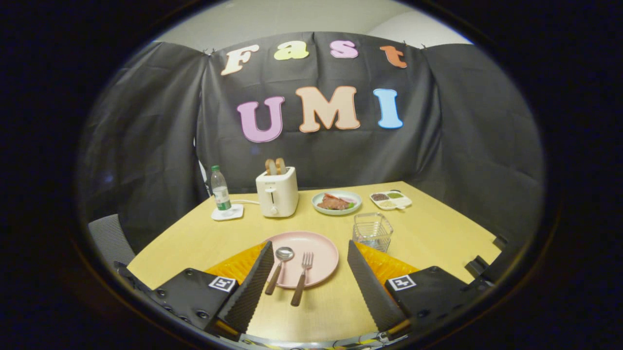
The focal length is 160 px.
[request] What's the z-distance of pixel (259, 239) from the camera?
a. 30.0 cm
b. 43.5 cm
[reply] b
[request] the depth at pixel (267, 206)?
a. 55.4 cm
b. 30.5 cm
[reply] a
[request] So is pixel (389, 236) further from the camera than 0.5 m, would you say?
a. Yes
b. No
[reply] b
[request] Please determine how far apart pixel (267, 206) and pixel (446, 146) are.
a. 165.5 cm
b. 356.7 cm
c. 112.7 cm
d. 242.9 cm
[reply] c
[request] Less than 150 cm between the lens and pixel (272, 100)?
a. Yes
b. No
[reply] a
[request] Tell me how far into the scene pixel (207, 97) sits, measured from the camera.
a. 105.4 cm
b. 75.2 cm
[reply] b
